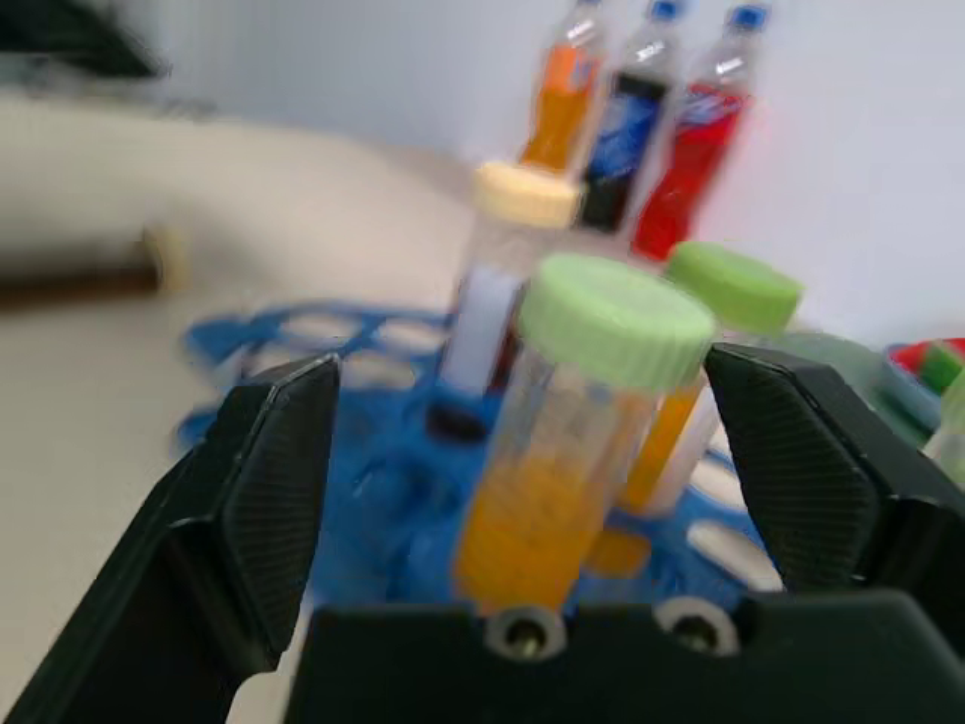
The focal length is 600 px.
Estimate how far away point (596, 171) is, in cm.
64.2
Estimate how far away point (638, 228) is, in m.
0.63
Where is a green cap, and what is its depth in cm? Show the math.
Location: (594, 315)
Edge pixels: (530, 287), (701, 361)
Span in the image = √((701 − 530)² + (361 − 287)²) = 186 px
True span ≈ 3.1 cm
Distance from the camera = focal length × true span ÷ span in the image = 600 × 3.1 ÷ 186 = 10.0 cm
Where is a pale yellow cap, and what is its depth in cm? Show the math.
Location: (517, 195)
Edge pixels: (476, 185), (578, 207)
Span in the image = √((578 − 476)² + (207 − 185)²) = 104 px
True span ≈ 3.2 cm
Distance from the camera = focal length × true span ÷ span in the image = 600 × 3.2 ÷ 104 = 18.5 cm
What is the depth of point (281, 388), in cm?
8.1
